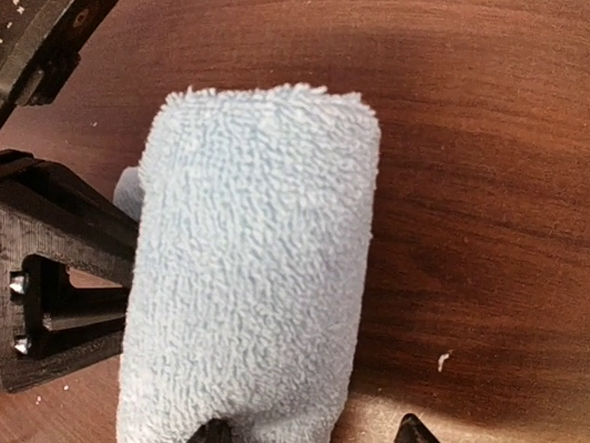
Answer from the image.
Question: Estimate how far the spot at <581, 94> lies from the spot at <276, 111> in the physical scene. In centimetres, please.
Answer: Approx. 10.1 centimetres.

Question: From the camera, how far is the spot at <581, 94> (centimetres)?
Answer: Approx. 9.4 centimetres.

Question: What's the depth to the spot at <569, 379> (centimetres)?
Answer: Approx. 9.4 centimetres.

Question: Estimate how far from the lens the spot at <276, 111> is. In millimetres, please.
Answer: Approx. 77 millimetres.

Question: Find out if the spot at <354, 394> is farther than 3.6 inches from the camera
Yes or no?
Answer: Yes.

